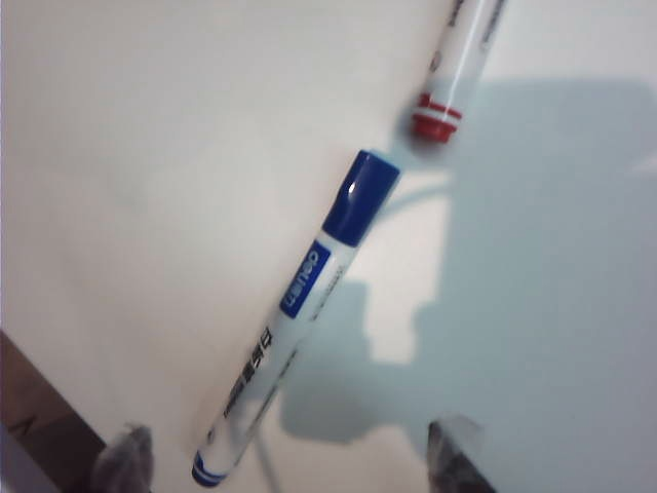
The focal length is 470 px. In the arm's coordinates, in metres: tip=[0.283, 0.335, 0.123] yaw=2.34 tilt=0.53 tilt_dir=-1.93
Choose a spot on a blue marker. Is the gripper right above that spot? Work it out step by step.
Blue marker: at (371, 180)
Spot straight below the gripper: (368, 328)
Error right in the picture ≈ 0.003 m
Error up in the picture ≈ 0.054 m
Picture right, in the arm's axes = (cos(yaw), sin(yaw)) = (cos(2.34), sin(2.34)) = (-0.696, 0.718)
Picture up, in the arm's axes = (-sin(yaw), cos(yaw)) = (-0.718, -0.696)
Move = error right × picture right + error up × picture up = 0.003 × (-0.696, 0.718) + 0.054 × (-0.718, -0.696) = (-0.041, -0.035) m
Goal = tip + move = (0.283, 0.335) + (-0.041, -0.035) = (0.242, 0.300) m
Distance to move = √((-0.041)² + (-0.035)²) = 0.054 m
Lined up (within 0.02 m)? 0.054 ≥ 0.02, so no
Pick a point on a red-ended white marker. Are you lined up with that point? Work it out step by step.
Red-ended white marker: at (459, 57)
Spot straight below the gripper: (368, 328)
Error right in the picture ≈ 0.030 m
Error up in the picture ≈ 0.093 m
Picture right, in the arm's axes = (cos(yaw), sin(yaw)) = (cos(2.34), sin(2.34)) = (-0.696, 0.718)
Picture up, in the arm's axes = (-sin(yaw), cos(yaw)) = (-0.718, -0.696)
Move = error right × picture right + error up × picture up = 0.030 × (-0.696, 0.718) + 0.093 × (-0.718, -0.696) = (-0.088, -0.043) m
Goal = tip + move = (0.283, 0.335) + (-0.088, -0.043) = (0.195, 0.292) m
Distance to move = √((-0.088)² + (-0.043)²) = 0.098 m
Lined up (within 0.02 m)? 0.098 ≥ 0.02, so no
